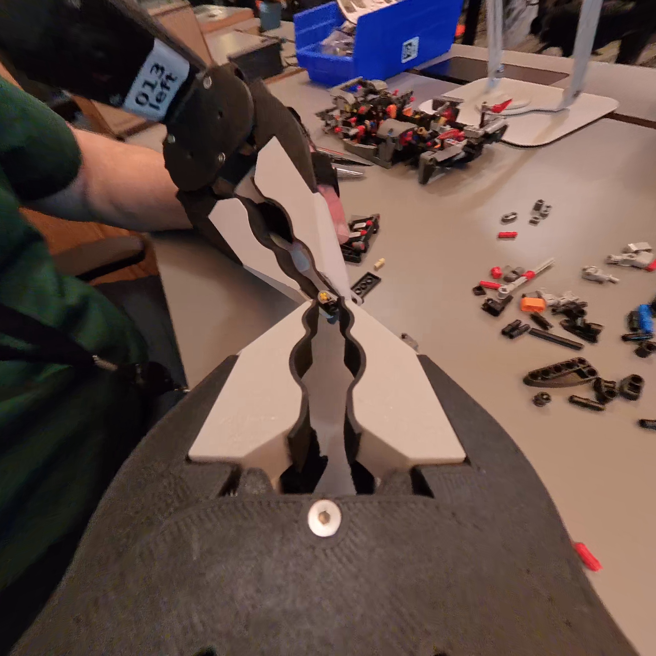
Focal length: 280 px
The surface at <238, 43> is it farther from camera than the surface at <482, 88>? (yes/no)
yes

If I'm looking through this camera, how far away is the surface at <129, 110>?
roughly 150mm

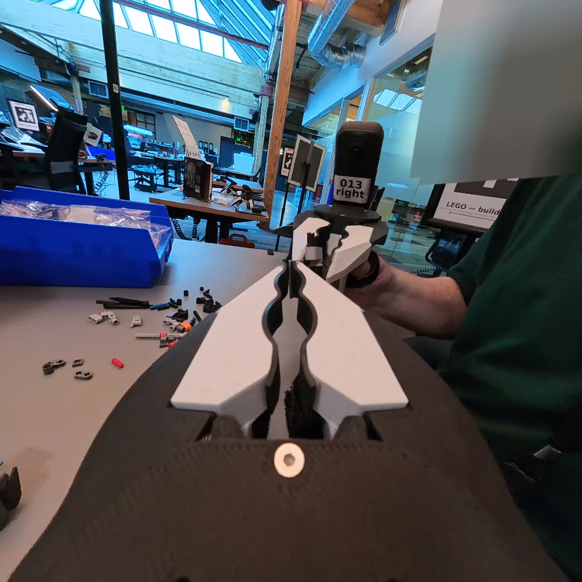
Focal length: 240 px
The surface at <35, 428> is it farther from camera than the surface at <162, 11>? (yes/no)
no

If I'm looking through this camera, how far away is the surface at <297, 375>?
roughly 274mm

